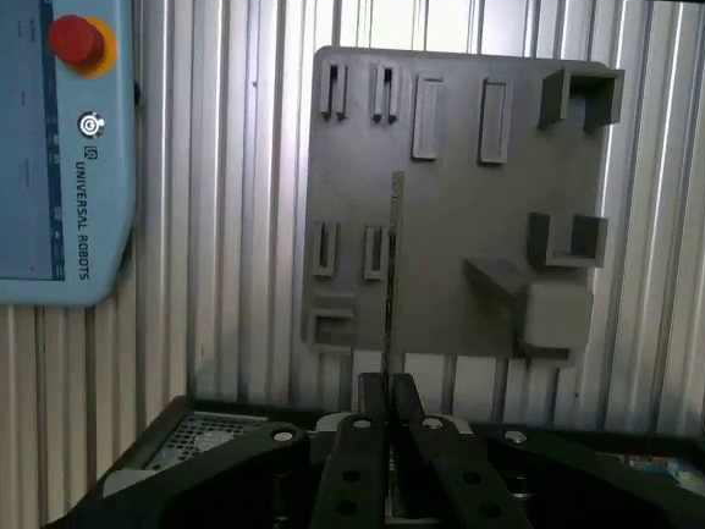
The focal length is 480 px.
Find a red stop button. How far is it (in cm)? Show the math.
Position in the image: (75, 40)
Edge pixels: (75, 15), (75, 65)
Apparent span = 65 - 15 = 50 px
True span ≈ 3.0 cm
Distance from the camera = focal length * true span / apparent span = 480 * 3.0 / 50 = 28.8 cm
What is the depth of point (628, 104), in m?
0.343
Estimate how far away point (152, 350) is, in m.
0.366
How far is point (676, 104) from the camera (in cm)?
34.3
